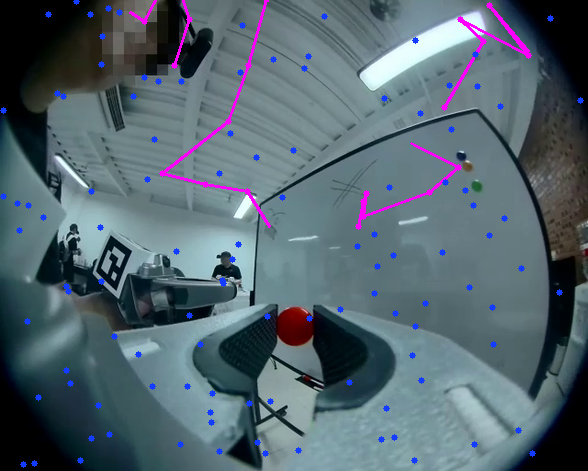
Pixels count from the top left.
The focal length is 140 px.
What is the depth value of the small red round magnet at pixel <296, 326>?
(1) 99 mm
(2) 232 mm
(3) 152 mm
(1)
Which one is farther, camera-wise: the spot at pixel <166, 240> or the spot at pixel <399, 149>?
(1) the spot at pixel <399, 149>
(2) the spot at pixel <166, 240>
(2)
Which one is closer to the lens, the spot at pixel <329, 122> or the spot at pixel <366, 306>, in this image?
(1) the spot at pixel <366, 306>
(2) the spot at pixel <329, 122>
(1)
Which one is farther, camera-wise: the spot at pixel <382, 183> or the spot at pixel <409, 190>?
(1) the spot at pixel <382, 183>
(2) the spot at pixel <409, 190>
(1)
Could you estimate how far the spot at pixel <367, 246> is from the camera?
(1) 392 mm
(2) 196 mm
(1)
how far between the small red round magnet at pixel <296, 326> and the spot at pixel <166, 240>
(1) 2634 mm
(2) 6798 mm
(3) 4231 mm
(3)
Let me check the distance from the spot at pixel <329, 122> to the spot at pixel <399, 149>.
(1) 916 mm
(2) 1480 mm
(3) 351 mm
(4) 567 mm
(2)
